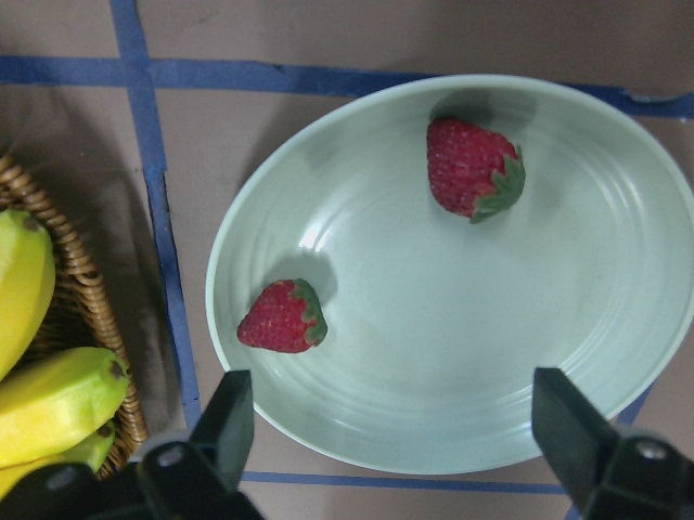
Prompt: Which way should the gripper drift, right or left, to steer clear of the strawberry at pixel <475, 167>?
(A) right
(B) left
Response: (B)

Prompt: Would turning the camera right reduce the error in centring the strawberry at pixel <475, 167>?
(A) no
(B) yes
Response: (B)

